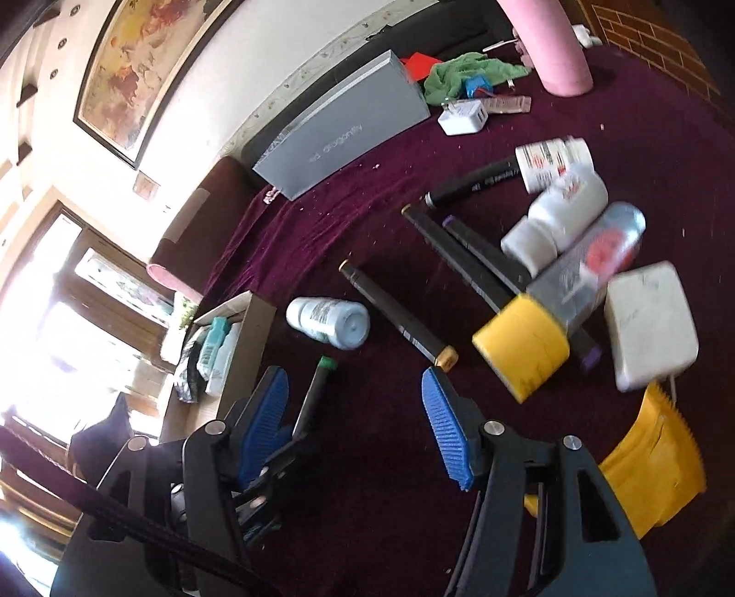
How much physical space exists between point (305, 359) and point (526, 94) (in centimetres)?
36.4

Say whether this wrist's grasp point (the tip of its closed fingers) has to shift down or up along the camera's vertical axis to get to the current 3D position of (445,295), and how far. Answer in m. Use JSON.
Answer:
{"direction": "up", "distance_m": 0.041}

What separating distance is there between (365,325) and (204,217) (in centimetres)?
152.0

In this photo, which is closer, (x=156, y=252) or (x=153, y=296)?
(x=156, y=252)

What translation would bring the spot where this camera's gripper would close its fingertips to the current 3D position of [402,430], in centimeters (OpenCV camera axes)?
(2.8, 3.7, 2.1)

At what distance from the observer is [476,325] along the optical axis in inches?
5.98

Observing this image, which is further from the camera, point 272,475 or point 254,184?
point 254,184

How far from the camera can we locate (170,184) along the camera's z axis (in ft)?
6.051

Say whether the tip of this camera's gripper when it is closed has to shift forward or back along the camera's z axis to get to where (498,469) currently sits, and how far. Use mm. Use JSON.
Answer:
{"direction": "back", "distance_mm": 74}

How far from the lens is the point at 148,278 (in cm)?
267.6

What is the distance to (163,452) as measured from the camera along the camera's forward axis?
0.206 feet

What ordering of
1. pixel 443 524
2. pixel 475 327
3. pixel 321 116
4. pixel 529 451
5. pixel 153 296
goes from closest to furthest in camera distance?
pixel 529 451, pixel 443 524, pixel 475 327, pixel 321 116, pixel 153 296

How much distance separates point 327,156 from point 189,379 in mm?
371

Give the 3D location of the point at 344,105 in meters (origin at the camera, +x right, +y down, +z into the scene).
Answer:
(-0.011, -0.256, 0.305)

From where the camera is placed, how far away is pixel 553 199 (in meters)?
0.116

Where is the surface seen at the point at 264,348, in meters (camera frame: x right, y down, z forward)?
(-0.095, 0.049, 0.292)

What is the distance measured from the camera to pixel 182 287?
1.277 meters

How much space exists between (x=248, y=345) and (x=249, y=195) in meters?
1.611

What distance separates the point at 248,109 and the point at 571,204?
183.2 centimetres

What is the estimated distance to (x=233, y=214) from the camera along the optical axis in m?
1.515

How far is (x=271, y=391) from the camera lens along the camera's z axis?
0.094 metres

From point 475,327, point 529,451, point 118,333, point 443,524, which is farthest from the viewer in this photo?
point 118,333

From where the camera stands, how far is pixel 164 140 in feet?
4.856

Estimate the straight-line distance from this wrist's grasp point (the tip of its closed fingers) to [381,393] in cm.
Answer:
5.1

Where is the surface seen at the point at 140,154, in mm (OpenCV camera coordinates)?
(-1680, -1172, 1545)

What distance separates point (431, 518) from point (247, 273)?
42.4cm
